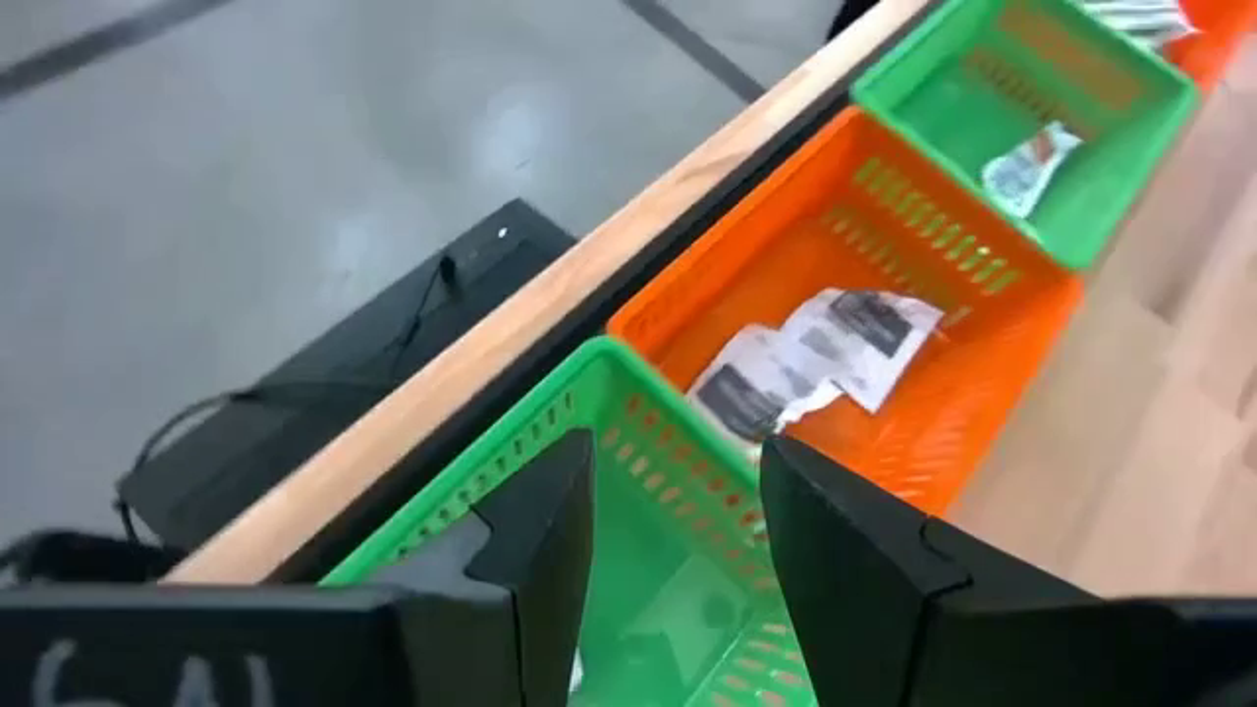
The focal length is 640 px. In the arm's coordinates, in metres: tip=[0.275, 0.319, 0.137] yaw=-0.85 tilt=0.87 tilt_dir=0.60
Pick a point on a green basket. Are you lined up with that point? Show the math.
Green basket: pixel (688, 635)
Where the gripper would land if lowered straight down: (613, 591)
Offset right in the image ≈ 0.026 m
Offset up in the image ≈ -0.013 m
Image right, in the arm's axes = (cos(yaw), sin(yaw)) = (cos(-0.85), sin(-0.85)) = (0.660, -0.751)
Image up, in the arm's axes = (-sin(yaw), cos(yaw)) = (0.751, 0.660)
Move = offset right * image right + offset up * image up = 0.026 * (0.660, -0.751) + (-0.013) * (0.751, 0.660) = (0.007, -0.028) m
New position = tip + move = (0.275, 0.319) + (0.007, -0.028) = (0.282, 0.291) m
Length of the move = sqrt(0.007^2 + (-0.028)^2) = 0.029 m
Lined up (within 0.02 m)? 0.029 >= 0.02, so no
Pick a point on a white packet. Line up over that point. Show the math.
White packet: pixel (867, 326)
Where the gripper would land if lowered straight down: (613, 591)
Offset right in the image ≈ 0.104 m
Offset up in the image ≈ 0.107 m
Image right, in the arm's axes = (cos(yaw), sin(yaw)) = (cos(-0.85), sin(-0.85)) = (0.660, -0.751)
Image up, in the arm's axes = (-sin(yaw), cos(yaw)) = (0.751, 0.660)
Move = offset right * image right + offset up * image up = 0.104 * (0.660, -0.751) + 0.107 * (0.751, 0.660) = (0.149, -0.007) m
New position = tip + move = (0.275, 0.319) + (0.149, -0.007) = (0.424, 0.312) m
Length of the move = sqrt(0.149^2 + (-0.007)^2) = 0.149 m
Lined up before the move (within 0.02 m)? 0.149 >= 0.02, so no
